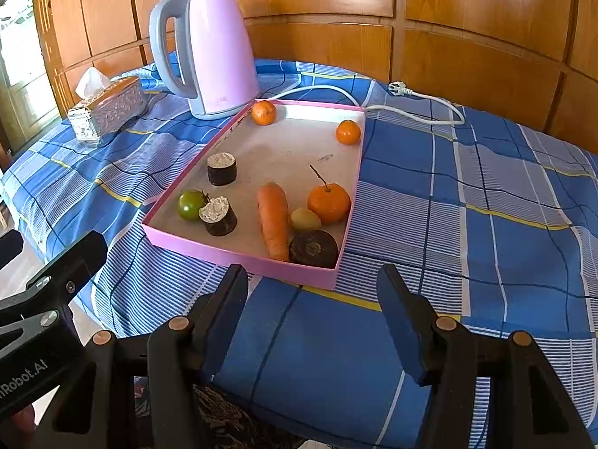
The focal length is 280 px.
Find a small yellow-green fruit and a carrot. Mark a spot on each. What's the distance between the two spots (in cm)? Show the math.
Small yellow-green fruit: at (305, 220), depth: about 24.5 cm
Carrot: at (274, 220), depth: about 24.1 cm
Offset in the image plane: about 2.8 cm
Depth offset = 24.5 - 24.1 = 0.4 cm
Distance = sqrt(offset in the image plane^2 + depth offset^2) = sqrt(2.8^2 + 0.4^2) = 2.8 cm
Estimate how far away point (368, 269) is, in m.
0.228
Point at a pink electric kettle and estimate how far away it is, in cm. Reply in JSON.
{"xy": [210, 51], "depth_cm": 39.2}
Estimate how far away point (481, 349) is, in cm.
6.3
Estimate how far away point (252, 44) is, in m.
0.591
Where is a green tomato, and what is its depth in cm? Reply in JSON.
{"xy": [191, 205], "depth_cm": 25.2}
